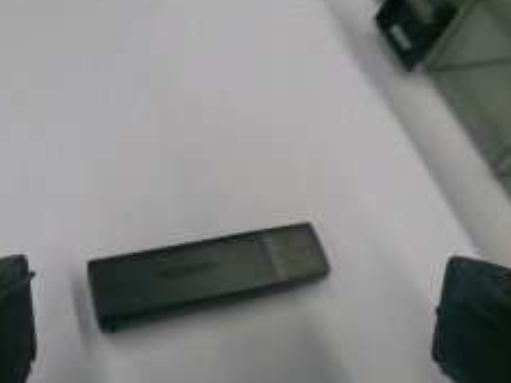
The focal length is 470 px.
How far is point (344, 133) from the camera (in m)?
0.156
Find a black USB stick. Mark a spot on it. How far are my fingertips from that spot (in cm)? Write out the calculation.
Where the fingertips would meet: pixel (230, 273), depth ≈ 11.2 cm
Black USB stick: pixel (166, 281), depth ≈ 11.6 cm
Forward = object depth − fingertip depth = 11.6 − 11.2 = 0.4 cm
Right of the fingertips ≈ -1.5 cm
Down from the fingertips ≈ 0.2 cm
Distance = √(forward² + right² + down²) = √(0.4² + (-1.5)² + 0.2²) = 1.6 cm
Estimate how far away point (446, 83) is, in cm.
16.4
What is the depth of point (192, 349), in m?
0.118
